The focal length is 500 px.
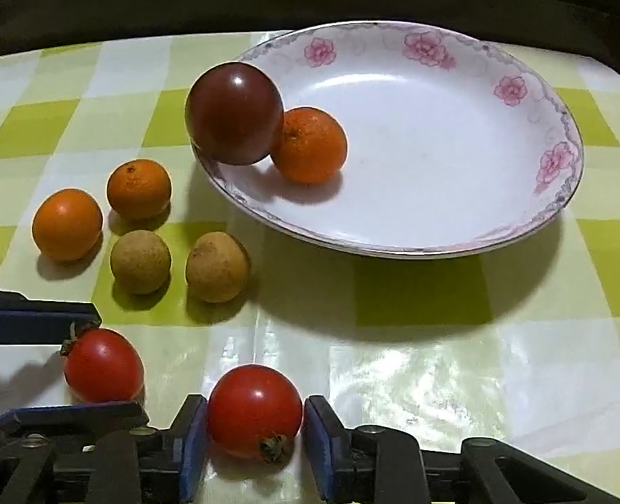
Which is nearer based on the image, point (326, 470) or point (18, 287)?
point (326, 470)

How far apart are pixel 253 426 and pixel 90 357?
65 millimetres

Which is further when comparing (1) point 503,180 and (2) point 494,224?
(1) point 503,180

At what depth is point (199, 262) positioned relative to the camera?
190mm

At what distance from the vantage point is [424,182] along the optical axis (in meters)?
0.231

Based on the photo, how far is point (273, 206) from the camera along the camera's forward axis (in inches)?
8.42

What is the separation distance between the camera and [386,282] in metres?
0.205

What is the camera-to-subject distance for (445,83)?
27.5 cm

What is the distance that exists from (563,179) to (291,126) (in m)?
0.120

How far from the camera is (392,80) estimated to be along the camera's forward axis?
282 mm

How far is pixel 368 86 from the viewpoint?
28.0 cm

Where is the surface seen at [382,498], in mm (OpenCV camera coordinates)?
(12, 38, 72)

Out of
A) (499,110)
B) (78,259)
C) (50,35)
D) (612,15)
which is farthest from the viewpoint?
(50,35)

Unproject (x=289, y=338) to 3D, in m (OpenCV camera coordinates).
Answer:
(-0.008, 0.033, 0.189)

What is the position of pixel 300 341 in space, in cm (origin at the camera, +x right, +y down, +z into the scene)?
(-0.4, 3.4, 18.8)

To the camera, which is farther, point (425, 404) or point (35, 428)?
point (425, 404)

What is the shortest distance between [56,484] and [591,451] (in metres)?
0.169

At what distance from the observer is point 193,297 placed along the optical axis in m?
0.203

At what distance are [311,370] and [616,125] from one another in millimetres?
244

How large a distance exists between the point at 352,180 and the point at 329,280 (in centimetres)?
5.4

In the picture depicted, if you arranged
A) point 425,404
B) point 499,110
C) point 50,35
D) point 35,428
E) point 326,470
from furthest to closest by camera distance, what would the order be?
1. point 50,35
2. point 499,110
3. point 425,404
4. point 35,428
5. point 326,470

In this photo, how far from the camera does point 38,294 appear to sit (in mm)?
203

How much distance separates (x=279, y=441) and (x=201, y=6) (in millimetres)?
313
